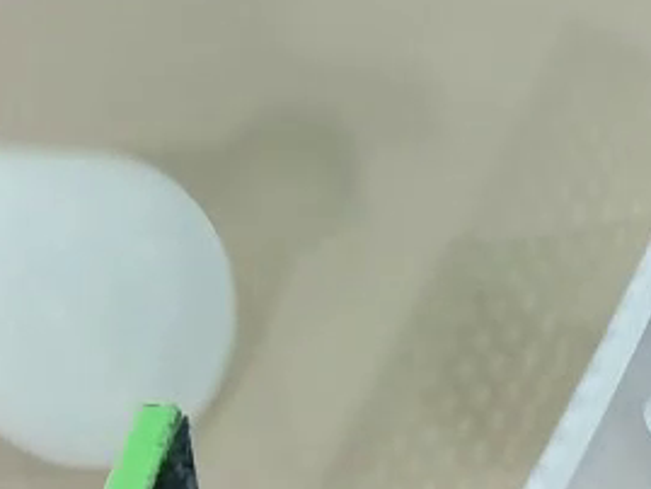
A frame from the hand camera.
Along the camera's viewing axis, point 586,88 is 30.1cm out.
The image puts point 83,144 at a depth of 31.6cm.
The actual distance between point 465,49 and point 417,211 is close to 6.2cm.
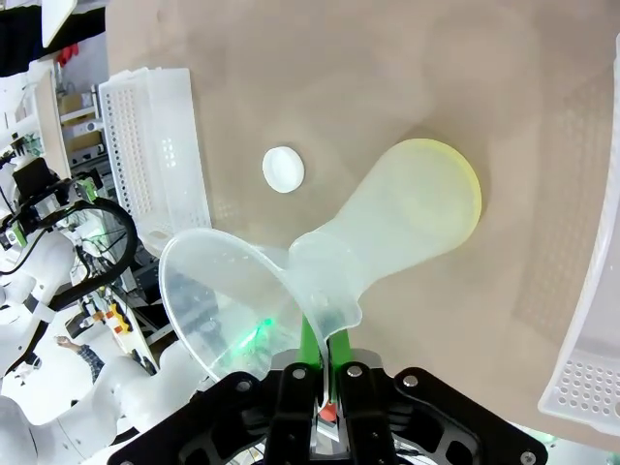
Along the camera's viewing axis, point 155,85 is 40.3cm out.
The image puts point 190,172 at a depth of 50.4cm.
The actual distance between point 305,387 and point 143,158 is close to 62.9cm.
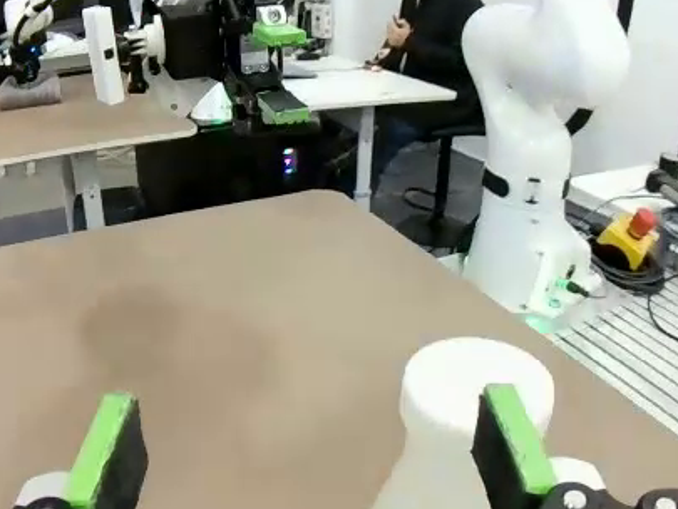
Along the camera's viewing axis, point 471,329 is 53.2cm out.
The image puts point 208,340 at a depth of 50.5cm.
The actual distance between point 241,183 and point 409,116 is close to 74.3cm.
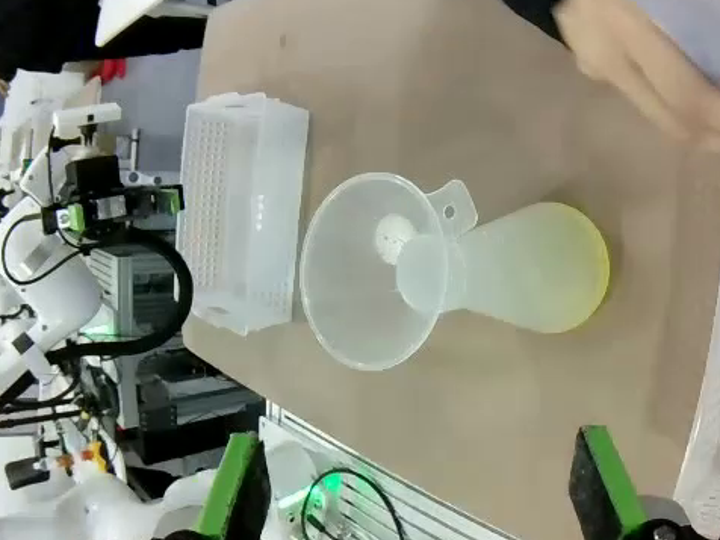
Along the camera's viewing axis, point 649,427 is 36.9cm out.
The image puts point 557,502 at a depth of 42.6cm.
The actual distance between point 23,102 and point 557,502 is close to 465.3cm.
